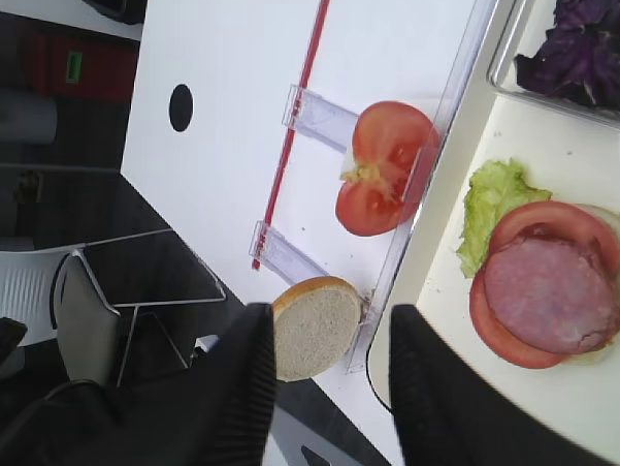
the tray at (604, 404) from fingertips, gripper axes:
0.148 meters to the right, 0.129 meters down, 0.117 meters forward.
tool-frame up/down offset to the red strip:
0.066 meters up.
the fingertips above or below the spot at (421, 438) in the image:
Above.
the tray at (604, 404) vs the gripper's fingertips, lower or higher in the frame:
Lower.
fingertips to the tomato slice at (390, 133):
0.224 meters.
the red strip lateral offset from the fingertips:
0.007 meters to the left.
